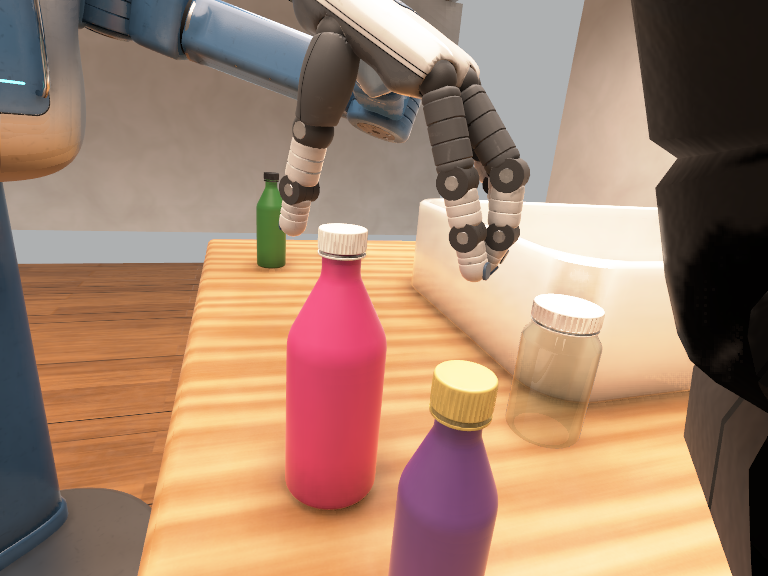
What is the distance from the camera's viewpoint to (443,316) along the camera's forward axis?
700 mm

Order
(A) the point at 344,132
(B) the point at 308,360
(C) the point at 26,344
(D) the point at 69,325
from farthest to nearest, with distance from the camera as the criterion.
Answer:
(A) the point at 344,132, (D) the point at 69,325, (C) the point at 26,344, (B) the point at 308,360

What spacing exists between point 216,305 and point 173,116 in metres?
4.724

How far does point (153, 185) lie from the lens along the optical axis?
4743mm

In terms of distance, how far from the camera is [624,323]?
459 millimetres

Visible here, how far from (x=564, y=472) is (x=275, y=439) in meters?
0.250

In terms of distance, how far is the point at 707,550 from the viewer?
0.314m

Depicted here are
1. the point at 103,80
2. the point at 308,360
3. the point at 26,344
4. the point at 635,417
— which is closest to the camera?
the point at 308,360

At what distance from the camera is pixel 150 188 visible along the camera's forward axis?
474.3cm

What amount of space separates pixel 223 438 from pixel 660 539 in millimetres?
348

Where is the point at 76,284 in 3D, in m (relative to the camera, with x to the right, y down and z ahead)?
(-2.211, -0.025, 3.200)

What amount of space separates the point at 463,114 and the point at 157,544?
1.105 ft

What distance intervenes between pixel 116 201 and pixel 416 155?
340.2 centimetres

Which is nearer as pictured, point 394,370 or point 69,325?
point 394,370

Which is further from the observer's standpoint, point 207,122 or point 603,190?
point 207,122

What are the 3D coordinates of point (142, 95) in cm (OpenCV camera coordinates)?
(-241.6, -192.6, 445.3)

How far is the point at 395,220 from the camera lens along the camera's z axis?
5.709m

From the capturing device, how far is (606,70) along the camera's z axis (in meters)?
2.733

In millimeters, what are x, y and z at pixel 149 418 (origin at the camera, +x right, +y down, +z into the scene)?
(-966, 538, 1835)

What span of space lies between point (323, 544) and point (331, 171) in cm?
523.6

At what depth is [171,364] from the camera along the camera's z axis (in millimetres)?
2255

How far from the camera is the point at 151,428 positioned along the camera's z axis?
5.828 ft

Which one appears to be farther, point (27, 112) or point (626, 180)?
point (626, 180)
